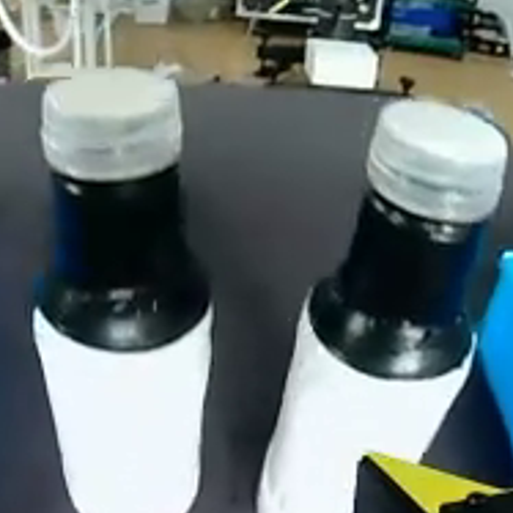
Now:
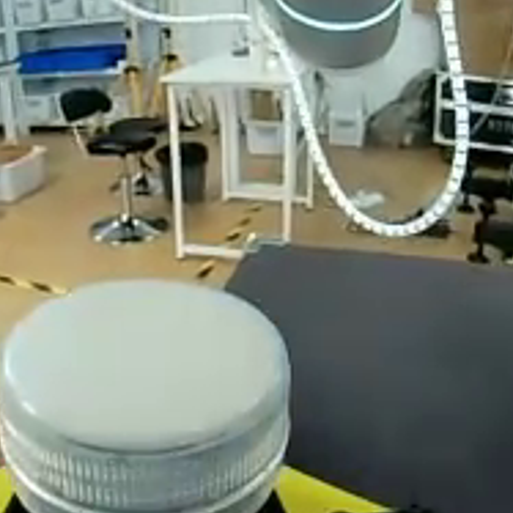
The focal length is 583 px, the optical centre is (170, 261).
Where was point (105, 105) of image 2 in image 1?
out of view
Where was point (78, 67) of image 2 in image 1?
out of view
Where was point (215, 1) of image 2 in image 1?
out of view
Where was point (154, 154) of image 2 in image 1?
out of view
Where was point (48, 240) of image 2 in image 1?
out of view
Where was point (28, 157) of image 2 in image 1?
out of view
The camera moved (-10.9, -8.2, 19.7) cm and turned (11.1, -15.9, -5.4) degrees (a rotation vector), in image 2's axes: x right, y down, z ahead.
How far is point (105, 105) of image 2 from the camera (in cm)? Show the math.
In image 1: out of view, so can't triangulate
Estimated depth ≈ 258.5 cm
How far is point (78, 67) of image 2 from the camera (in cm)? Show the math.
In image 1: out of view, so can't triangulate
Estimated depth ≈ 409.1 cm
